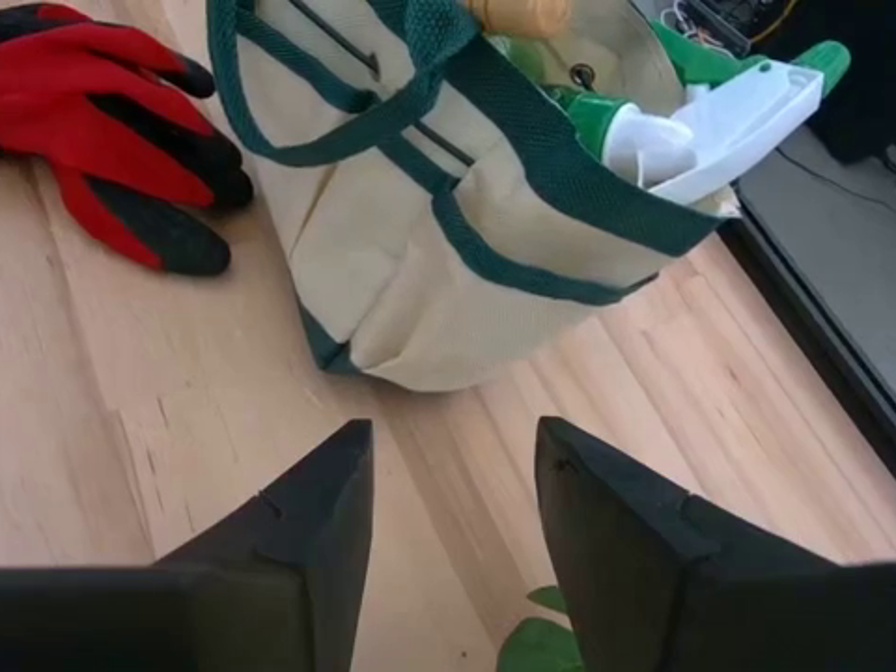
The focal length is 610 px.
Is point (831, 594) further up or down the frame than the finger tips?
Down

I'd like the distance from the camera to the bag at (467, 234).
About 20.1 cm

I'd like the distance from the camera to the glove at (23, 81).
About 25.4 cm

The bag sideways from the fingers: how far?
Right by 1.1 cm

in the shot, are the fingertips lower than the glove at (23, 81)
Yes

